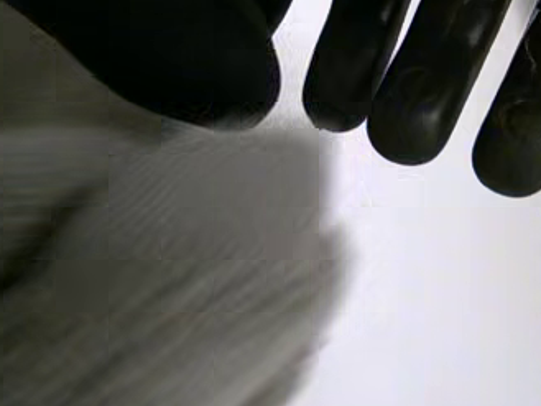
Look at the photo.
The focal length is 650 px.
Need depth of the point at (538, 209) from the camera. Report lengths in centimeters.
The camera is 54.7 centimeters from the point at (538, 209).
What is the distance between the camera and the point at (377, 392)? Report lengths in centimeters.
Estimated at 30.6 centimeters.
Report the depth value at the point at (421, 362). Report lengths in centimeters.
Estimated at 34.4 centimeters.
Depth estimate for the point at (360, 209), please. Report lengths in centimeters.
32.2 centimeters, roughly.
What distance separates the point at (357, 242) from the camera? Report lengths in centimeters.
Around 31.7 centimeters.
